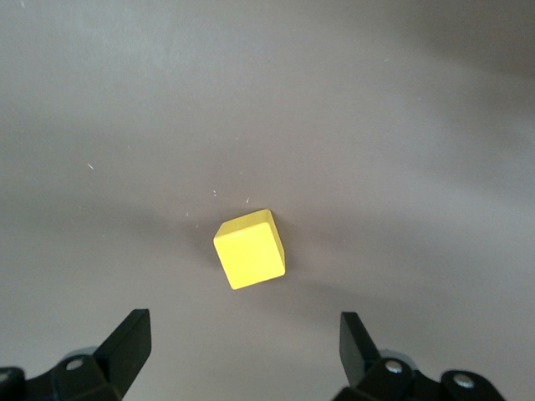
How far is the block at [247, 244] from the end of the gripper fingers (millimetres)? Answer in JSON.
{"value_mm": 107}

